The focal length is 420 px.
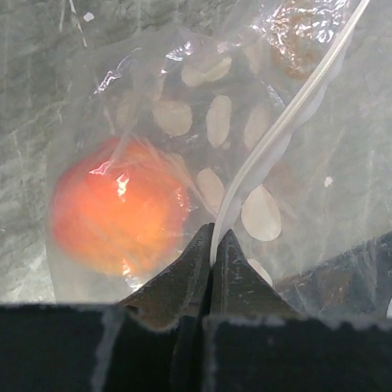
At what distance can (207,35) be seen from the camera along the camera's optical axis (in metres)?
0.34

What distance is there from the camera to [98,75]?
0.32 metres

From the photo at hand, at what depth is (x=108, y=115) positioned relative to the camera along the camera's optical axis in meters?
0.32

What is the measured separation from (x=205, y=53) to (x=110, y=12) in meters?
0.08

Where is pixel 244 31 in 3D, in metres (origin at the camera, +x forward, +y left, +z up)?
(0.356, -0.043, 0.144)

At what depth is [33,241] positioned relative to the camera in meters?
0.32

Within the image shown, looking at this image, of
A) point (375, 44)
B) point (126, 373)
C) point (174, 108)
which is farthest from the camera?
point (375, 44)

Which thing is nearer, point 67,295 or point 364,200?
point 67,295

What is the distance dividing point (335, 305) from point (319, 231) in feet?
0.25

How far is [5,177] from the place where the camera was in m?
0.31

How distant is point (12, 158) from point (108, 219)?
0.08 meters

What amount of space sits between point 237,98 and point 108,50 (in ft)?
0.37

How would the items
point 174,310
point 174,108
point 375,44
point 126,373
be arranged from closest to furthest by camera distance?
point 126,373, point 174,310, point 174,108, point 375,44

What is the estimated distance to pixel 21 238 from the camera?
0.31 m

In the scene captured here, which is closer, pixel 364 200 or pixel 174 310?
pixel 174 310

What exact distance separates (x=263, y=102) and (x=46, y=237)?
0.21m

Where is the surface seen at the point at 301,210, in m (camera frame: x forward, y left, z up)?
(0.395, -0.103, -0.014)

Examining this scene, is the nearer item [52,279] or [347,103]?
[52,279]

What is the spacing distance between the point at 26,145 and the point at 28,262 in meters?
0.09

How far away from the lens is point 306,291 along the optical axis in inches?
15.63

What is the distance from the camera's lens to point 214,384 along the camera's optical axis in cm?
3.1

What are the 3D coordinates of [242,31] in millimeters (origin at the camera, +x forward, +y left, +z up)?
(355, -41, 144)

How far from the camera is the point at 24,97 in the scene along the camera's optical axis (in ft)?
1.00
